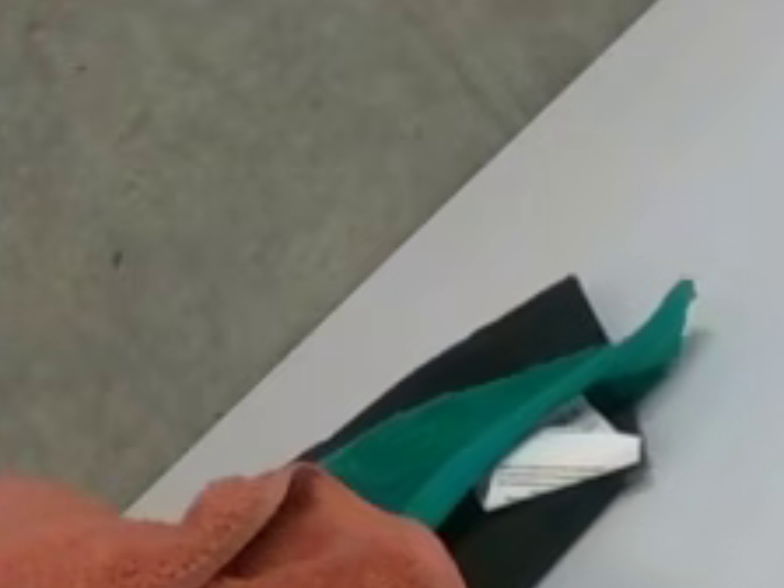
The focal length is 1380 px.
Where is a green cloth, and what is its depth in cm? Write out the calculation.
Pixel: (425, 456)
Endpoints: (365, 496), (681, 338)
Span in the image = √((681 − 365)² + (496 − 338)²) = 353 px
Real span ≈ 11.1 cm
Distance = focal length × real span / span in the image = 1380 × 11.1 / 353 = 43.4 cm
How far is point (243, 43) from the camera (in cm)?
70.1
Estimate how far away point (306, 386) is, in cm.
67.9
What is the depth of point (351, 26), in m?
0.714
